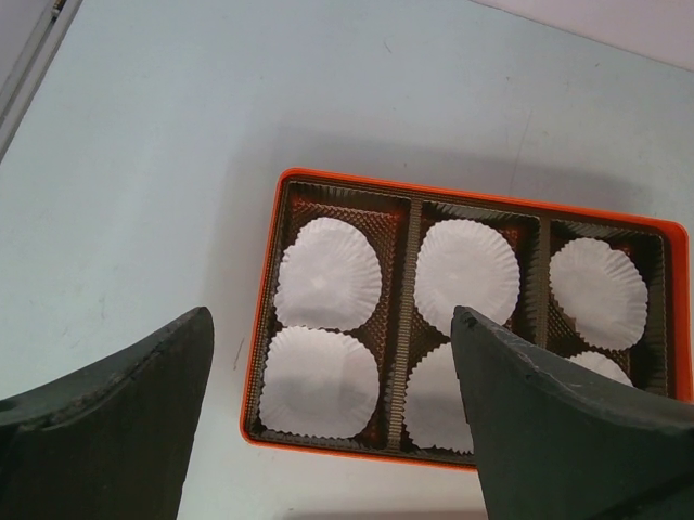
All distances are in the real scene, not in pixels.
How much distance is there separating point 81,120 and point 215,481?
1.059 feet

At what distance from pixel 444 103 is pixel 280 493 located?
14.22 inches

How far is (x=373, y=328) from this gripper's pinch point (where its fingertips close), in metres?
0.233

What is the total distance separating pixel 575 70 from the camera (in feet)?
1.476

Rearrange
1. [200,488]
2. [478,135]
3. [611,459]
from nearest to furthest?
[611,459], [200,488], [478,135]

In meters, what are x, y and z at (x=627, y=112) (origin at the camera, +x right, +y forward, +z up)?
(0.266, 0.446, 0.141)

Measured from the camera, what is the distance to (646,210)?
0.427m

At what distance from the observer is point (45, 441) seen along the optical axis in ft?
0.205

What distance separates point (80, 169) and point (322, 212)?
21.0 cm

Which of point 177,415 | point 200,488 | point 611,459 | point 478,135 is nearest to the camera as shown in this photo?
point 611,459

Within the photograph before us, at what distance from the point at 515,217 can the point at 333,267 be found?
0.495 feet

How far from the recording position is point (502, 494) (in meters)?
0.106

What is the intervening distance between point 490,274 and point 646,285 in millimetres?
127

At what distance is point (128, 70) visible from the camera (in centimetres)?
41.3

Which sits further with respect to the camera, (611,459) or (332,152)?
(332,152)

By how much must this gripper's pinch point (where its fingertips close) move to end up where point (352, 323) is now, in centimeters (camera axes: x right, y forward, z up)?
(0.9, 22.0, -3.2)

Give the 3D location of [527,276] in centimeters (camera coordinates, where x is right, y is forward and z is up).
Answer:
(14.4, 37.5, -1.3)

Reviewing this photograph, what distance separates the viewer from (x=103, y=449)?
78 mm

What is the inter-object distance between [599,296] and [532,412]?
350 mm

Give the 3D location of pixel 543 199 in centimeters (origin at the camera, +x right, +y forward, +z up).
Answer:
(17.6, 42.1, 5.4)

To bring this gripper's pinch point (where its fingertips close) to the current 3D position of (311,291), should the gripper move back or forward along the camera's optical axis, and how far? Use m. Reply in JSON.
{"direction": "forward", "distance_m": 0.224}

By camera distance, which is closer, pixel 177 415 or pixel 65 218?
pixel 177 415

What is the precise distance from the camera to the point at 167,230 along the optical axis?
1.268ft

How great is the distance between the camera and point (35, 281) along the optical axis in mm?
369

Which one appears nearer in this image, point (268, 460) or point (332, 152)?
point (268, 460)

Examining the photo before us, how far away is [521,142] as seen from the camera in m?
0.431

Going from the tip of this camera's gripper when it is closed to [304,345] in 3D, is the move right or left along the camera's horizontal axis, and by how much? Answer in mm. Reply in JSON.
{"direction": "left", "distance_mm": 28}
